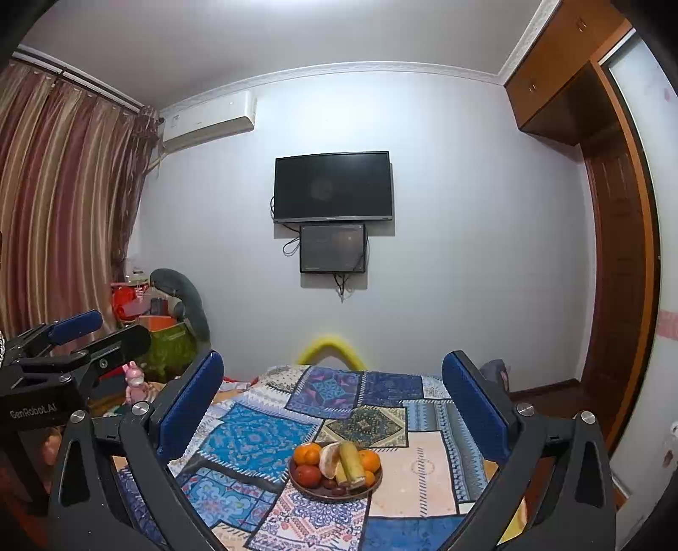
Range to the point at column 182, row 91, in m? Tell me briefly. Answer: Somewhere near 1.54 metres.
Which object, the point at column 457, row 247 or the point at column 209, row 281, has more distance to the camera? Answer in a sentence. Answer: The point at column 209, row 281 lies farther out.
checking depth order, the point at column 478, row 251 or the point at column 137, row 259 nearer the camera? Answer in a sentence. Answer: The point at column 478, row 251 is closer.
